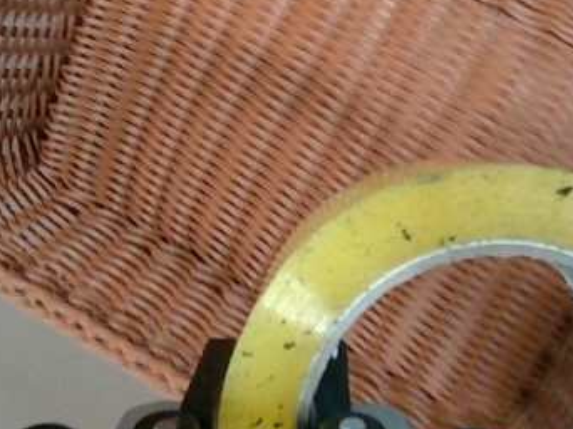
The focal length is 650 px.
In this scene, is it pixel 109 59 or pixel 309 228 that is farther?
pixel 109 59

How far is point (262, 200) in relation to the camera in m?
0.318

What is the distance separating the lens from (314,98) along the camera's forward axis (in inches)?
11.77

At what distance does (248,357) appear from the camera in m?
0.128

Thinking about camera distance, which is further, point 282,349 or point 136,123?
point 136,123

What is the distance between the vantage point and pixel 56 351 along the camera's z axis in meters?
0.381

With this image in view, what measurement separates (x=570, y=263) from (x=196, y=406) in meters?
0.078

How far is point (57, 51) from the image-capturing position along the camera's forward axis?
324 mm

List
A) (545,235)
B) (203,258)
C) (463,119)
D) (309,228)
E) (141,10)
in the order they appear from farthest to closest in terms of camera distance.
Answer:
(203,258)
(141,10)
(463,119)
(309,228)
(545,235)

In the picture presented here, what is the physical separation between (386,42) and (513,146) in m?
0.073

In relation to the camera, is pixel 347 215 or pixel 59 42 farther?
pixel 59 42

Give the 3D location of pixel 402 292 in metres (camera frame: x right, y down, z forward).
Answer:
(0.055, 0.036, 0.308)

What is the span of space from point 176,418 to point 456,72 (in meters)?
0.206

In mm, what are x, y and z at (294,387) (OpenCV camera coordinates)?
(2, 33, 127)

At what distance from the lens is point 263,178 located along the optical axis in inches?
12.40

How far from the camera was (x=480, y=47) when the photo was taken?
274 millimetres

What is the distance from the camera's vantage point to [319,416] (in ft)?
0.436

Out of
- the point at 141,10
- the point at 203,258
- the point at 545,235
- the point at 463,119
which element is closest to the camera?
the point at 545,235

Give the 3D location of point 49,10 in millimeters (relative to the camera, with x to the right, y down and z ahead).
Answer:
(-114, -98, 309)

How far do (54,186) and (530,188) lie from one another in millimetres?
278

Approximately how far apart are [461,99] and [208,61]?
0.394 ft

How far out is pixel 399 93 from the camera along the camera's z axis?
0.943 ft

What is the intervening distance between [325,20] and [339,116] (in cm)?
4.4
